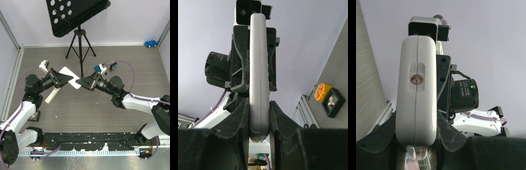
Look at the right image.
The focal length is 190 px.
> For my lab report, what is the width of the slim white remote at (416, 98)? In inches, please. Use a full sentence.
The estimated width of the slim white remote at (416, 98) is 0.7 in.
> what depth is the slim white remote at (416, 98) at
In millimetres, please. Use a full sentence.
Seen from the camera, the slim white remote at (416, 98) lies at a depth of 86 mm.
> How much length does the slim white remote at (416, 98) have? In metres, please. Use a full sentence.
The maximum extent of the slim white remote at (416, 98) is roughly 0.055 m.
